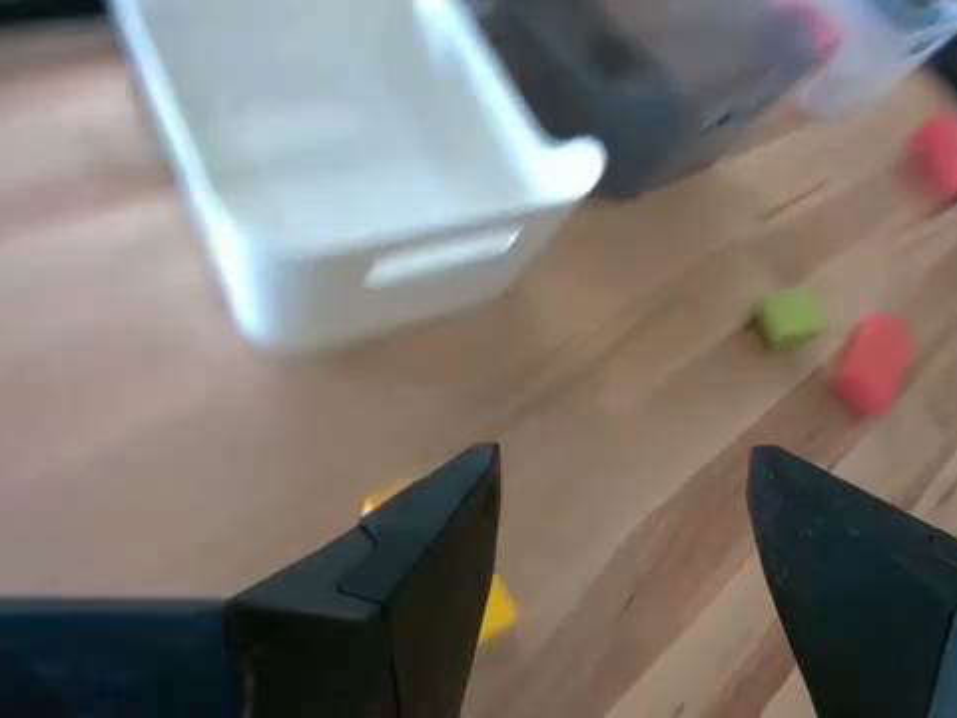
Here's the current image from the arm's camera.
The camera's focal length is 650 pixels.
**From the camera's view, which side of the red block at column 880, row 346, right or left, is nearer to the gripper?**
left

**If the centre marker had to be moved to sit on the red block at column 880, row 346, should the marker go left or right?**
right

